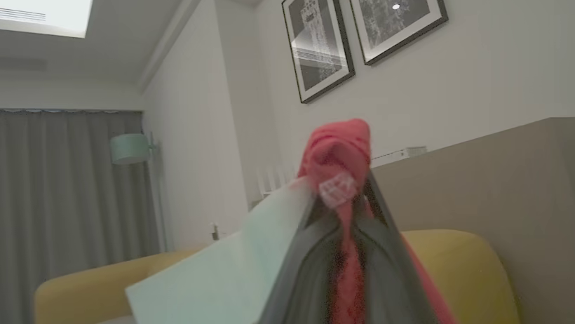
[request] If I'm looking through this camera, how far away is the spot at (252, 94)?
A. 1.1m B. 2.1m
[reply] B. 2.1m
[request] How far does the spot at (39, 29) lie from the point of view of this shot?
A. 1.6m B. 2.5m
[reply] B. 2.5m
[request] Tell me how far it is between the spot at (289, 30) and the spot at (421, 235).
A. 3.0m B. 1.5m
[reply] B. 1.5m
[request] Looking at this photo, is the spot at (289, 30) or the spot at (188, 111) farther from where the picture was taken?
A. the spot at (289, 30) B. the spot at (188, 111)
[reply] B. the spot at (188, 111)
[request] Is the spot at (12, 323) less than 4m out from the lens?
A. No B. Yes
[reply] B. Yes
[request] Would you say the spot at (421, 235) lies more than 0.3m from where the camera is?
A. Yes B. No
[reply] A. Yes
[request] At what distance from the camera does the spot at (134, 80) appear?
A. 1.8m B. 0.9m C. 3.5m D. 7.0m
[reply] C. 3.5m
